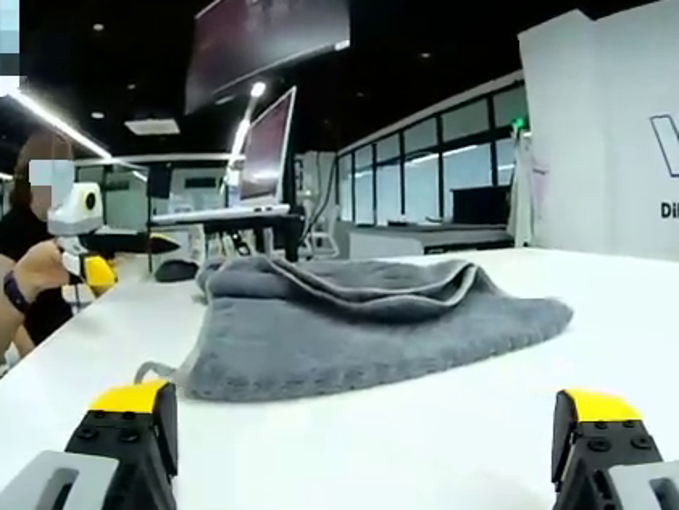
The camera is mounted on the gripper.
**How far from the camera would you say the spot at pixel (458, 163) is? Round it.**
429 centimeters.

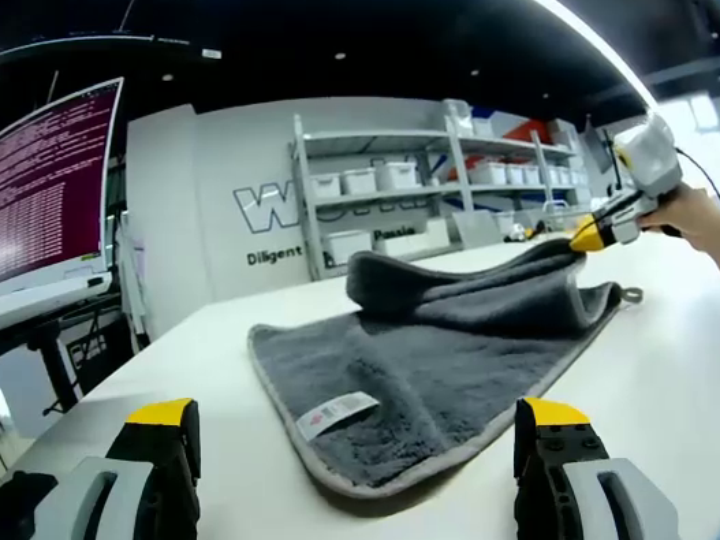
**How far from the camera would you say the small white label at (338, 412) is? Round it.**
17 centimeters.

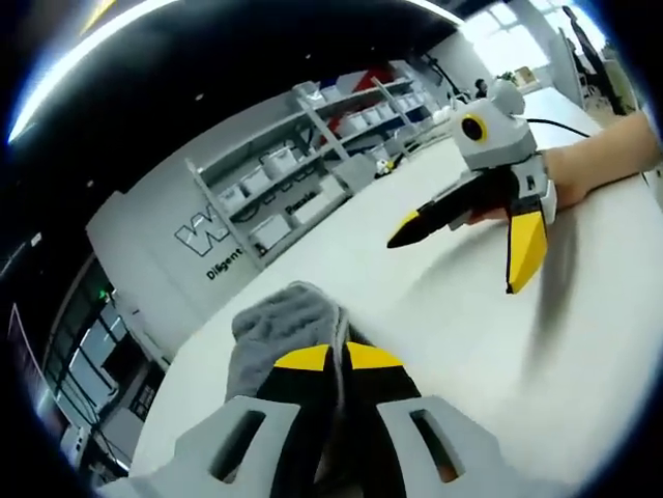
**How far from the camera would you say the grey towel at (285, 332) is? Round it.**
25 centimeters.

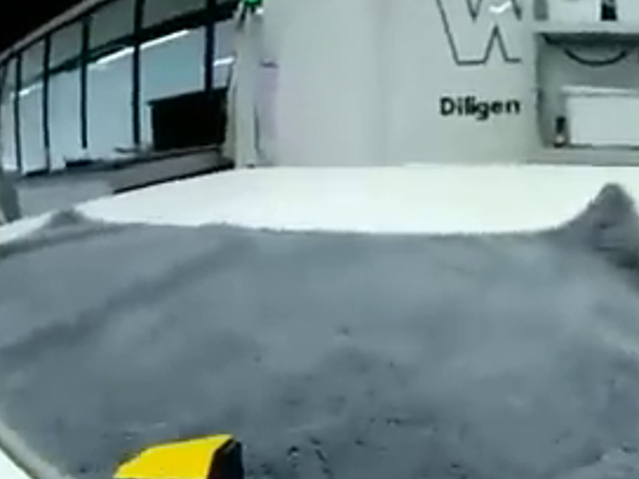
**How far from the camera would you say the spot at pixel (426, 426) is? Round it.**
15 centimeters.

